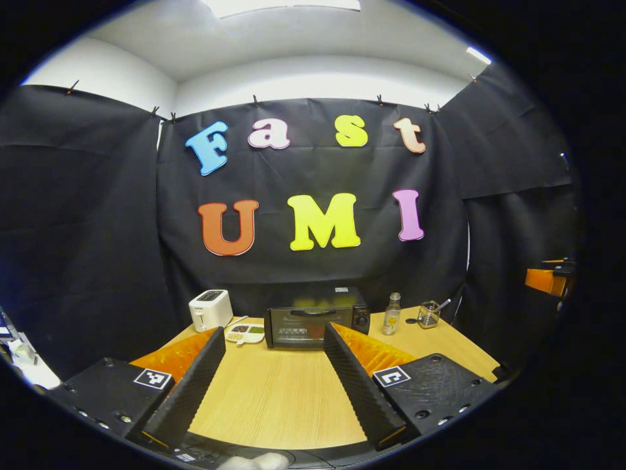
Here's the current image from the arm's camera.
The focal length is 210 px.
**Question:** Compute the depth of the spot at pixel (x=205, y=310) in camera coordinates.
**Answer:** 63.0cm

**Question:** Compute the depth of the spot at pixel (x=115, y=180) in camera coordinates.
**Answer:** 55.9cm

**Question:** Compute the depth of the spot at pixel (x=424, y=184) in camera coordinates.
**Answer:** 94.6cm

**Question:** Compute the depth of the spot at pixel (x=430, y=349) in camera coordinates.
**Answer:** 50.3cm

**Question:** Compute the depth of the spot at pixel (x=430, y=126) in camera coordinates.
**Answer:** 93.2cm

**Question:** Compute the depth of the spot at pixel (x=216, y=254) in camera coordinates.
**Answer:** 89.7cm

